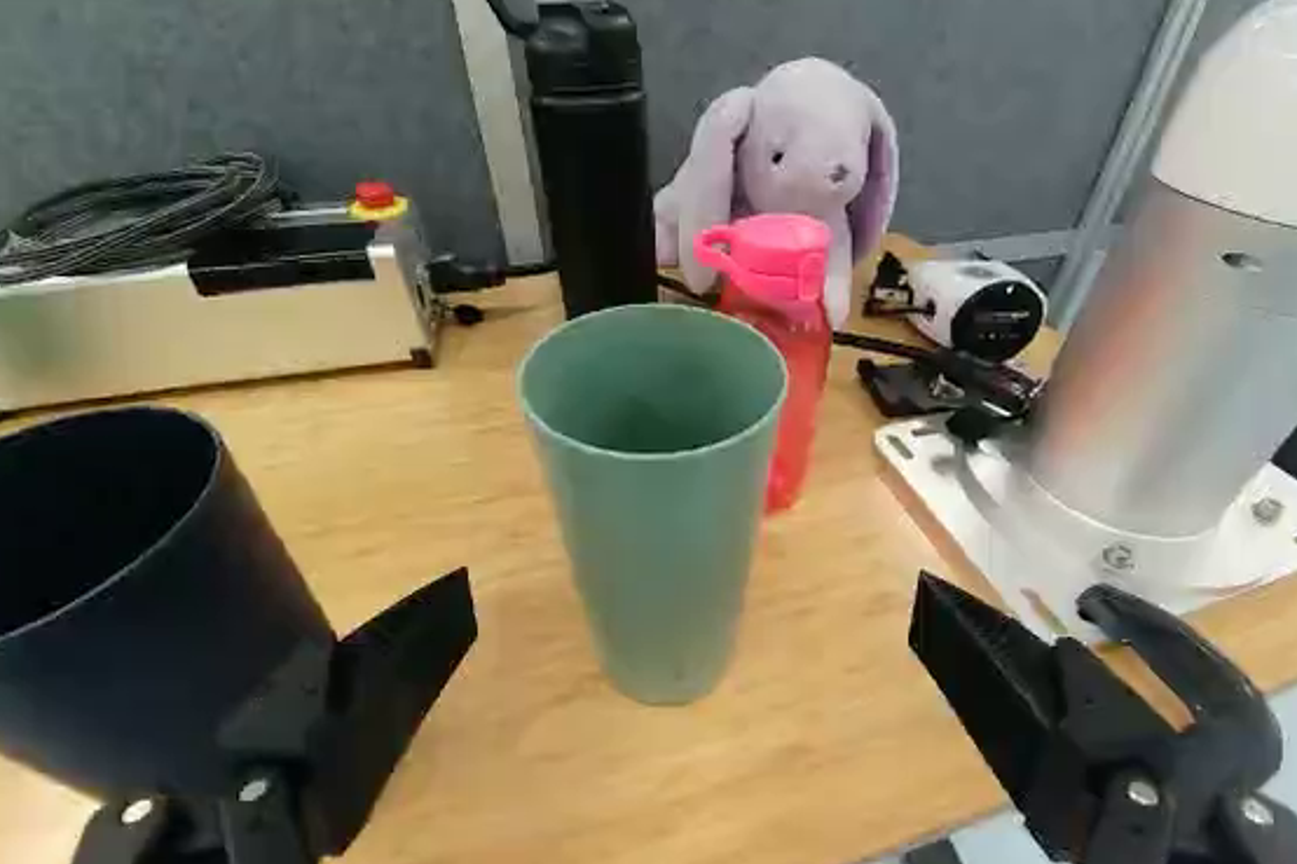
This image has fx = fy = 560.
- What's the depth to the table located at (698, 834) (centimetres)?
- 23 centimetres
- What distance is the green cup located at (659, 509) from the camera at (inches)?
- 6 inches
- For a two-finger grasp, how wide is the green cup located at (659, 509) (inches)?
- 3 inches
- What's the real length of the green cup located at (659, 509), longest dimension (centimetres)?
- 15 centimetres
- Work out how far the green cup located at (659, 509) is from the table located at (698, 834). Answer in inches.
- 6 inches
